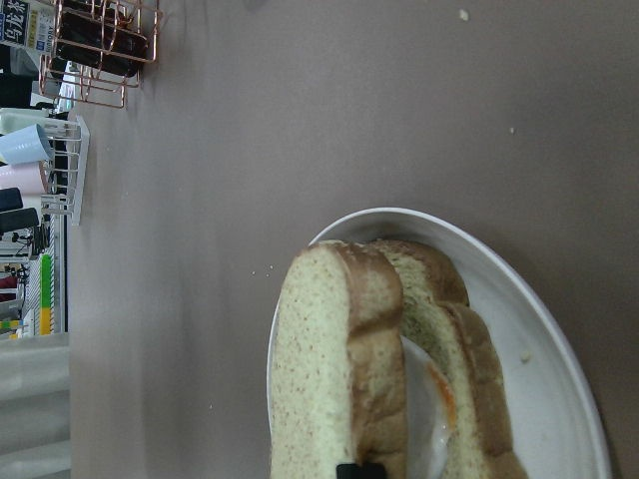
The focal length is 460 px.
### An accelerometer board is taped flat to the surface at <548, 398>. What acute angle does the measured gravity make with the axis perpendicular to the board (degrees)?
10

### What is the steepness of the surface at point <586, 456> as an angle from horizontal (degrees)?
38

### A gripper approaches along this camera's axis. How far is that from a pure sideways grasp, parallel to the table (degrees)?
36

